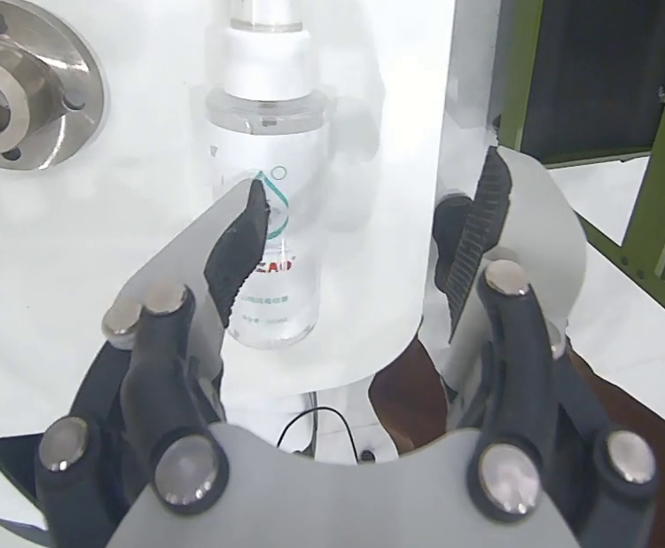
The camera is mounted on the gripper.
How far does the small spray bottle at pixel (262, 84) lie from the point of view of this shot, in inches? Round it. ~5 inches
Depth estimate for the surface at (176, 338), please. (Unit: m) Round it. ~0.08 metres
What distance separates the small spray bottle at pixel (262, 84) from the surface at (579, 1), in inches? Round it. ~28 inches
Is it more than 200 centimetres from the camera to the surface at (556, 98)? No
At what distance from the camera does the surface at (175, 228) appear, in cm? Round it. ~18 centimetres
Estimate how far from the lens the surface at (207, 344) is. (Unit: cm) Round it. ~9 centimetres
